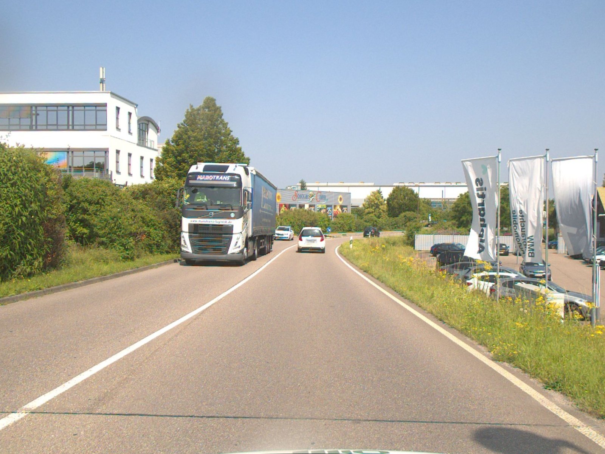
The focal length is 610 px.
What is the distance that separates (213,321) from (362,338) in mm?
2718

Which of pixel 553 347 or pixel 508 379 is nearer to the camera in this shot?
pixel 508 379

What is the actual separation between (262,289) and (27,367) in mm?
8743

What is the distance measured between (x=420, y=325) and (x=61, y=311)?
6.65 metres

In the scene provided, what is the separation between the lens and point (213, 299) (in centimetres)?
1295

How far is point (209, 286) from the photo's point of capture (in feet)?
52.7

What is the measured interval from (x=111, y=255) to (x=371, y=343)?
15328mm

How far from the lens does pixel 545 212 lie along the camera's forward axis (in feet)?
69.4

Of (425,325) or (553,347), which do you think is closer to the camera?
(553,347)

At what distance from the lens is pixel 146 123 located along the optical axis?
256 ft

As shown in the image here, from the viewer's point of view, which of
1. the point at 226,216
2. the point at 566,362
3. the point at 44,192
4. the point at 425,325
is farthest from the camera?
the point at 226,216

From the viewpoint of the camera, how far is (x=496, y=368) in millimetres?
6730

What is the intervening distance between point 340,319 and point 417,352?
270 centimetres

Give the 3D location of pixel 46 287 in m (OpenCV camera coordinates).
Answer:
(-5.88, 1.33, 14.09)

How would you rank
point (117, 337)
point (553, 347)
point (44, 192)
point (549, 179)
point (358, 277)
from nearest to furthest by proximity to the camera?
point (553, 347) < point (117, 337) < point (44, 192) < point (358, 277) < point (549, 179)

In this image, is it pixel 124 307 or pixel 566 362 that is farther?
pixel 124 307

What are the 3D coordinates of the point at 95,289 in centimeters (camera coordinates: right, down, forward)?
(-519, 150, 1535)

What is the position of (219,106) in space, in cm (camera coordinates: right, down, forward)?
(-656, -907, 4817)

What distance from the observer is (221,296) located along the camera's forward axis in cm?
1341

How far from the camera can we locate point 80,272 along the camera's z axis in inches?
680

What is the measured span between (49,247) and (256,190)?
12.3 metres

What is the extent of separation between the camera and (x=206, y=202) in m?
25.2

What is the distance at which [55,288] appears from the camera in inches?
565
